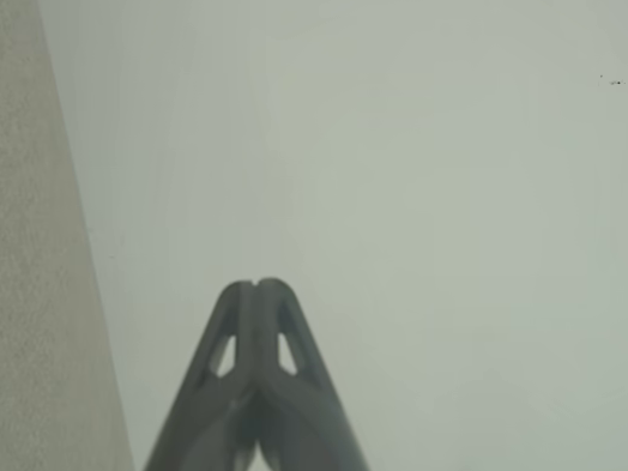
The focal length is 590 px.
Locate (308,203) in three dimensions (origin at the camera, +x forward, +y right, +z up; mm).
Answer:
(621, -8, 34)

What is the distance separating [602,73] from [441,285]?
0.257 meters

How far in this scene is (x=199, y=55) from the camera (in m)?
0.559

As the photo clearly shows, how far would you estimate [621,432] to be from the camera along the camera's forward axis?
72.2 cm

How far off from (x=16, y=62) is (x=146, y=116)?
0.317 meters

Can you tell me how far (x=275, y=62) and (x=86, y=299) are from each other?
0.305m

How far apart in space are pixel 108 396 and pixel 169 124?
29.3 centimetres

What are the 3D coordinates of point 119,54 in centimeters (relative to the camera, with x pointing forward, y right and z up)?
(55.5, -18.8, 17.4)

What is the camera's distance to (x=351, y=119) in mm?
585

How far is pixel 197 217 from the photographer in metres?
0.649

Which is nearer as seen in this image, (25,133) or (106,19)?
(25,133)

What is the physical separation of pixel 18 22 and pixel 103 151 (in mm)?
334

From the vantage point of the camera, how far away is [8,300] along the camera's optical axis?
26.4 cm

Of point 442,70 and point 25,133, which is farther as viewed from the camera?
point 442,70

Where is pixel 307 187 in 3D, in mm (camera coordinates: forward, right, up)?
(613, -9, 50)

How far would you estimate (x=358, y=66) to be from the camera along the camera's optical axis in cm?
56.8

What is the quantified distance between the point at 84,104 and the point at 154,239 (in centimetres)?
16.2

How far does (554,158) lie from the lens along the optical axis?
591 mm

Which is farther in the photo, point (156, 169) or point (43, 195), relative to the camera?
point (156, 169)

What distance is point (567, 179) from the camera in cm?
59.7

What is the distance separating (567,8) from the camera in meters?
0.545
